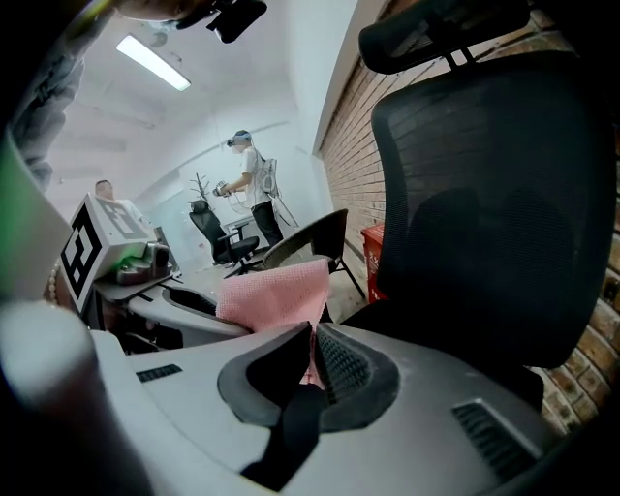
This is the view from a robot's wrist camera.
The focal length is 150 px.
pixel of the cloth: (x=275, y=290)
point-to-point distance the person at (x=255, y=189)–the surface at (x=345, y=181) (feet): 3.3
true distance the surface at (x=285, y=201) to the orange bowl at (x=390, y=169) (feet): not in frame
